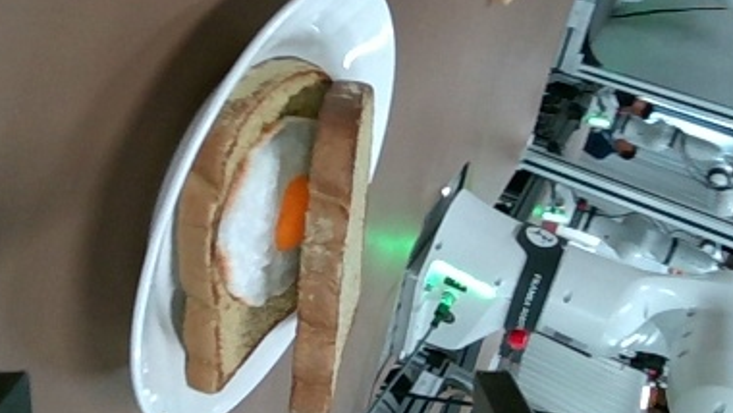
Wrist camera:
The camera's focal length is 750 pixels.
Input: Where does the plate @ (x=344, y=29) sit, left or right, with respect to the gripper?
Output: Right.
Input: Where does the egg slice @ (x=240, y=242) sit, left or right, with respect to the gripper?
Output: Left.
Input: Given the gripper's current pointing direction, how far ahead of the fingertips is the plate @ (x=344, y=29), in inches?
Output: 8.1 in.
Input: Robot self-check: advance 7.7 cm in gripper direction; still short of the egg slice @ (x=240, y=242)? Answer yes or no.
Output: Yes.
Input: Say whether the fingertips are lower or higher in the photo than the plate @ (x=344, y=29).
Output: Lower.
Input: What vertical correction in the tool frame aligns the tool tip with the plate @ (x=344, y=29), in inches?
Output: 3.2 in up.
